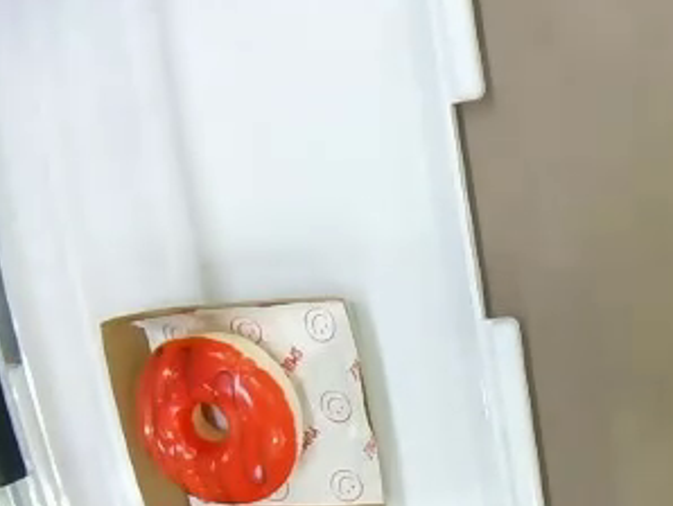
In this picture, how far from the camera is point column 269, row 35? approximately 39.4 cm
Report the point-to-point distance between point column 211, row 156 and the red donut seen at column 220, row 421. approximately 13.6 cm
For my depth test, please say which of point column 62, row 330 and point column 272, row 186 is the farther object. point column 62, row 330
What's the camera-distance offset of point column 355, row 93 beyond point column 1, row 367? approximately 13.4 cm
How far does the red donut seen at column 220, row 421 lie from the point of view of this shot? approximately 42.1 cm
